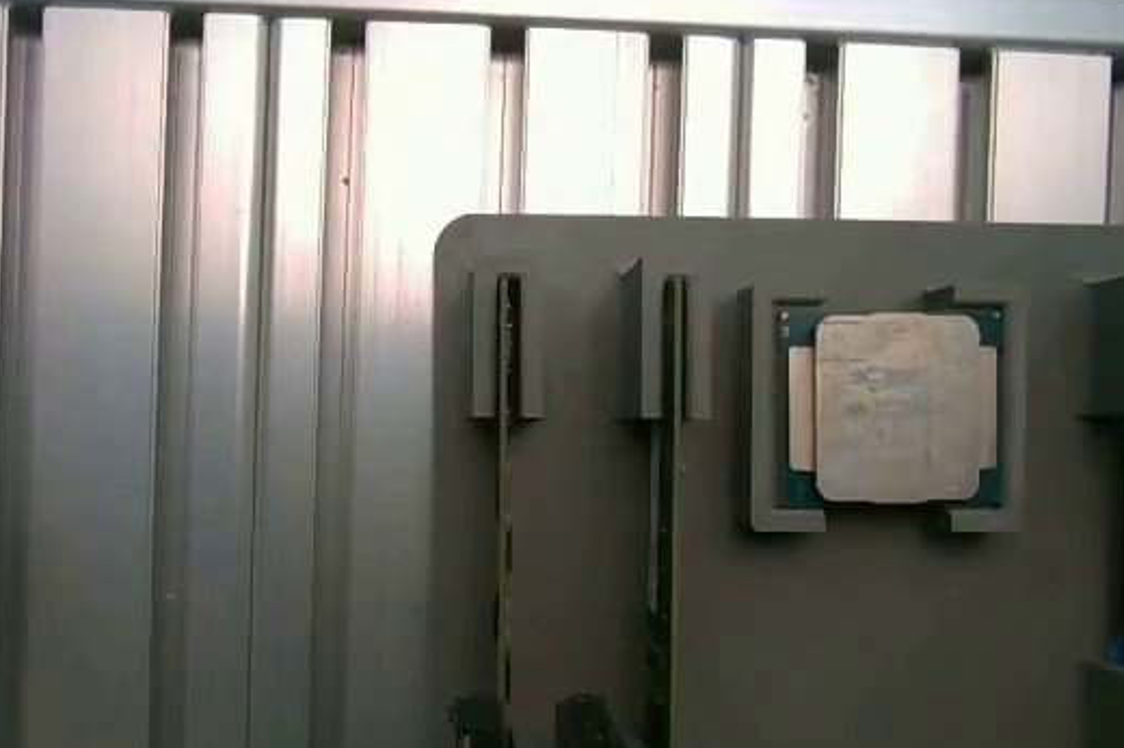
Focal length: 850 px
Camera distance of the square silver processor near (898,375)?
approximately 193 millimeters

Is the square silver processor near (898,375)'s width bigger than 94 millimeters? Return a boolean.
false

